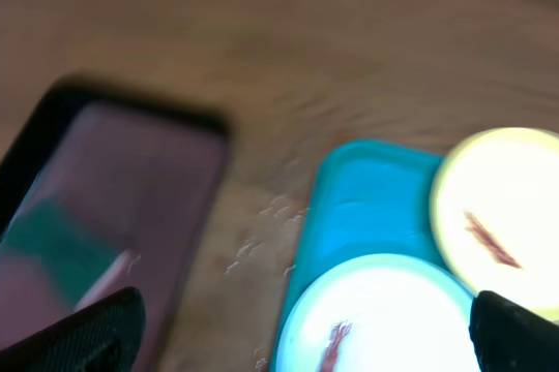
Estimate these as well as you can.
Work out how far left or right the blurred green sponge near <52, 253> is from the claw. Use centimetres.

23.2 centimetres left.

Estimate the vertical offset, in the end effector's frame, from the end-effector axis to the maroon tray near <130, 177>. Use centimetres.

You'd move 6.5 centimetres down.

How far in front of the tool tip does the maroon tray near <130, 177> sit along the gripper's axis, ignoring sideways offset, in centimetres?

Looks like 23.3 centimetres.

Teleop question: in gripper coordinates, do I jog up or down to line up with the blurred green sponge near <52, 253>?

Move the gripper down.

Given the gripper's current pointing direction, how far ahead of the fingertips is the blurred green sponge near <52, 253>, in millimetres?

Approx. 175 millimetres.

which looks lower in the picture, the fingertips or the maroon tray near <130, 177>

In the picture, the fingertips appear lower than the maroon tray near <130, 177>.

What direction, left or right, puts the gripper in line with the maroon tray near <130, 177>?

That's left.

